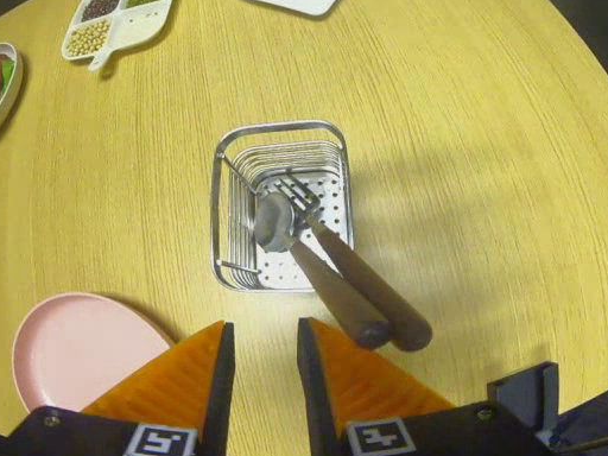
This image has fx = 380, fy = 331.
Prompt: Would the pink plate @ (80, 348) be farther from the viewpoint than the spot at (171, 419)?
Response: yes

